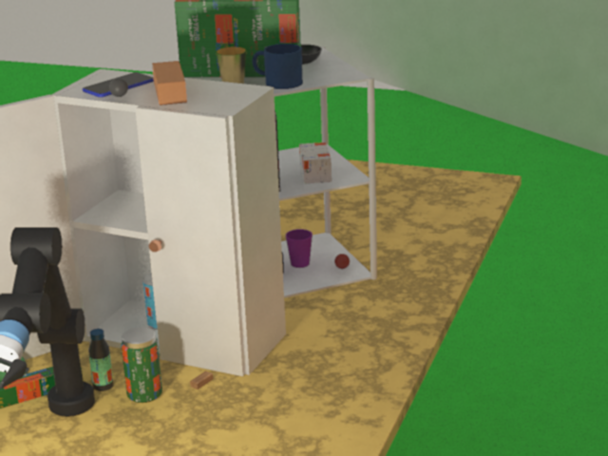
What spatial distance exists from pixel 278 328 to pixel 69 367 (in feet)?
1.668

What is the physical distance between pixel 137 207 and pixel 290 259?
522 mm

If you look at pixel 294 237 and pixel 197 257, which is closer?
pixel 197 257

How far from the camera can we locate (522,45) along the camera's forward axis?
6356mm

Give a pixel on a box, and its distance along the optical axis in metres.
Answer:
(315,162), 2.974 metres

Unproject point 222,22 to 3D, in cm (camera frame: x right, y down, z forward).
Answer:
(-19.0, -48.1, 288.0)

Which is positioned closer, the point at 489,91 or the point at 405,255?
the point at 405,255

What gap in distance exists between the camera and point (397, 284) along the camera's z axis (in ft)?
10.075

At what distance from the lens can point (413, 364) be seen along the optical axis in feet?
8.925

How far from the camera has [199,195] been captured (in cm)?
254.9

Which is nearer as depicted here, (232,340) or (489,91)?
(232,340)

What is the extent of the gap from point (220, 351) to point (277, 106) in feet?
14.456

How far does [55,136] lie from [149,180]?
0.795 feet

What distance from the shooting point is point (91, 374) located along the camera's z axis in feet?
8.740

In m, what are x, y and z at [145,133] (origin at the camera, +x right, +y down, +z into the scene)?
(-0.326, -0.195, 2.543)

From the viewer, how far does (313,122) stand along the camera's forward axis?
674.0 centimetres

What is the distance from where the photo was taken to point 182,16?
9.462ft

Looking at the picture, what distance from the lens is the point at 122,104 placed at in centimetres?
255.7
